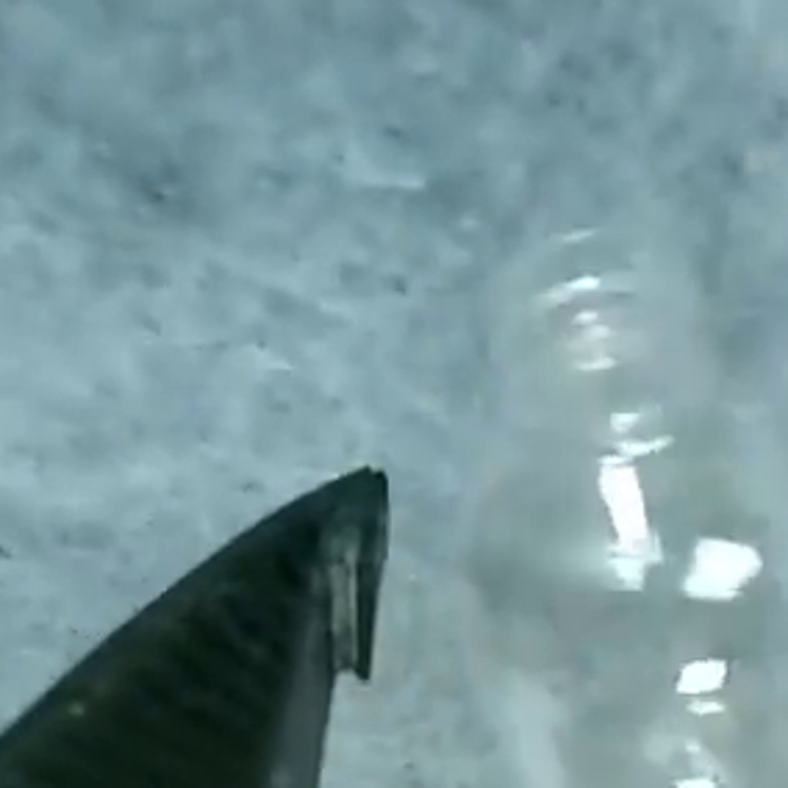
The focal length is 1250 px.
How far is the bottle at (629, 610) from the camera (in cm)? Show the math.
True size: about 4.1 cm
Edge pixels: (472, 657), (784, 565)
Size in the image = sqrt((784 - 472)^2 + (657 - 565)^2) = 325 px
Depth = focal length * true size / size in the image = 1250 * 4.1 / 325 = 15.8 cm
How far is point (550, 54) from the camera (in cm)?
12.2
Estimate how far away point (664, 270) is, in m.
0.132
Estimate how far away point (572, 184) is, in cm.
12.8
